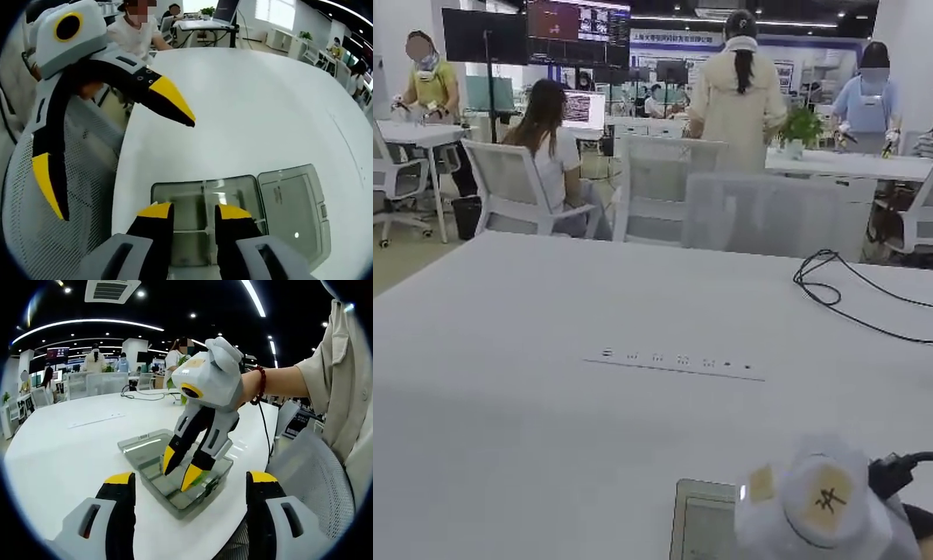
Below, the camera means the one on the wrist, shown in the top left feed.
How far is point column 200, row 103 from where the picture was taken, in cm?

Looking through the camera, point column 200, row 103 is about 28.3 centimetres away.

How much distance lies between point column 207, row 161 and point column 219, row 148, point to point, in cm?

The vector from point column 207, row 161 to point column 219, row 148 has a length of 3.2 centimetres.

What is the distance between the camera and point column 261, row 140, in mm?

In camera coordinates, point column 261, row 140 has a depth of 216 millimetres.

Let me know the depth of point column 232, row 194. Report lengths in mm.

In this image, the depth of point column 232, row 194 is roughly 169 millimetres.

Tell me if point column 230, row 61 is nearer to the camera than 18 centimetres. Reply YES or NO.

NO

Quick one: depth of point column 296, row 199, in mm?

The distance between the lens and point column 296, row 199 is 124 millimetres.

